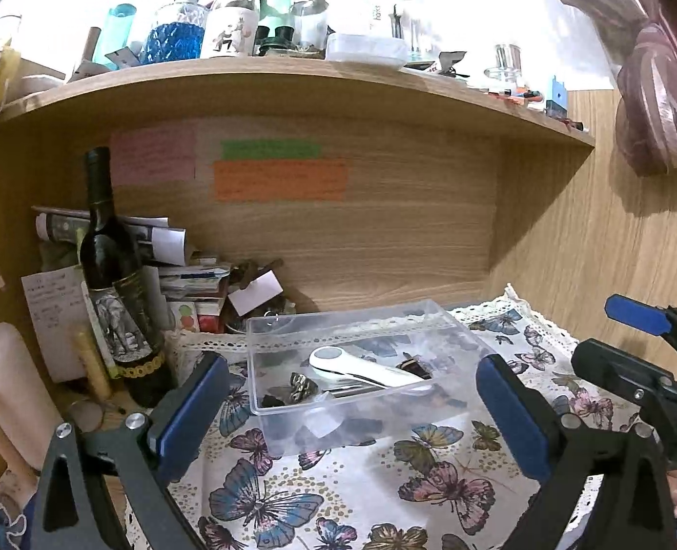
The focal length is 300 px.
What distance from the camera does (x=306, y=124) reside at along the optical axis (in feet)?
1.32

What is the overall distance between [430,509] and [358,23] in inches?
23.72

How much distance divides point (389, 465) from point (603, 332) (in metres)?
0.37

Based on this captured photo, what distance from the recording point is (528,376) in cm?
34.4

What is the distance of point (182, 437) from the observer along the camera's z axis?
69mm

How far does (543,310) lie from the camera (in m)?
0.44

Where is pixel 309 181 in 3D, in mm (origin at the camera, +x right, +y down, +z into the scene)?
(-45, -142, 437)

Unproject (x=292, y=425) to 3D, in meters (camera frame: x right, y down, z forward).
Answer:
(-0.040, 0.128, 0.230)

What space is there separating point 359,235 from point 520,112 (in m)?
0.31

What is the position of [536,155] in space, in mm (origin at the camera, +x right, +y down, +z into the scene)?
(348, -211, 413)

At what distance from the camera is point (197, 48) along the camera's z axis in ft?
0.62

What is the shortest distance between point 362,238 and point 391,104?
0.785ft

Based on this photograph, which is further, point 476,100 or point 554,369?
point 554,369

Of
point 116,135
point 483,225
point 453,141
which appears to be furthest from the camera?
point 483,225

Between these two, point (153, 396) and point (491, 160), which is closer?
point (153, 396)

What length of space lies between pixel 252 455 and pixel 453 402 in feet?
0.69

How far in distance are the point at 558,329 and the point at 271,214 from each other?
1.654 ft

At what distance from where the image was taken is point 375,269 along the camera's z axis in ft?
1.70

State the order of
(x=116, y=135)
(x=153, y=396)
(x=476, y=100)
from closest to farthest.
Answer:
1. (x=476, y=100)
2. (x=153, y=396)
3. (x=116, y=135)

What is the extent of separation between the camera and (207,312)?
0.35 metres

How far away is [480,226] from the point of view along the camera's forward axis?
0.54 metres

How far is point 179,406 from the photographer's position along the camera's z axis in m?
0.07

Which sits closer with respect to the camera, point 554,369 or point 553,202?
point 554,369
